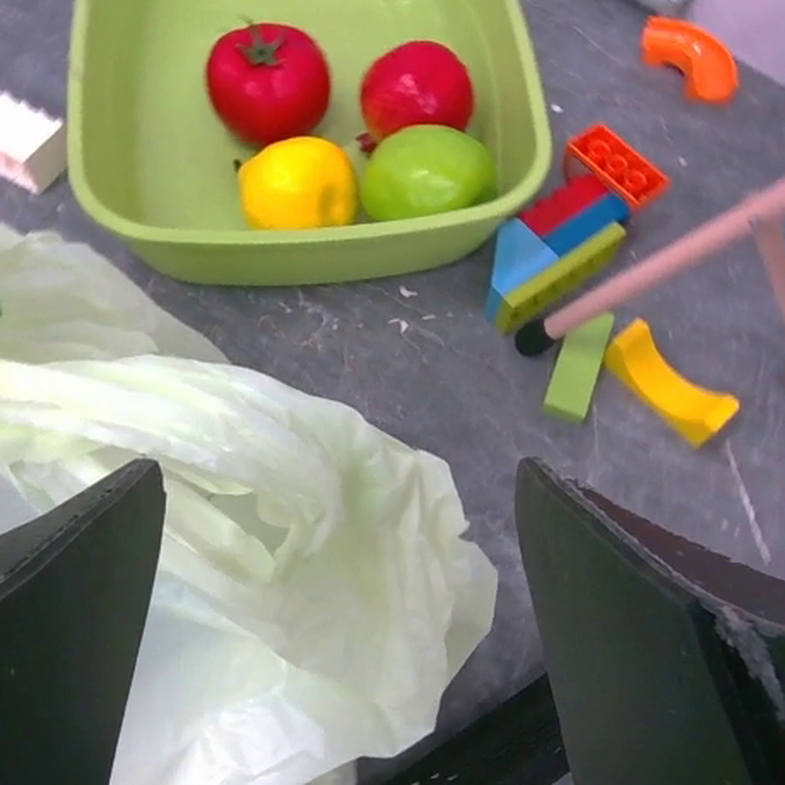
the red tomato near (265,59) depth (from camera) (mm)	464
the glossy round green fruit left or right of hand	right
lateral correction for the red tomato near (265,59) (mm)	49 to the left
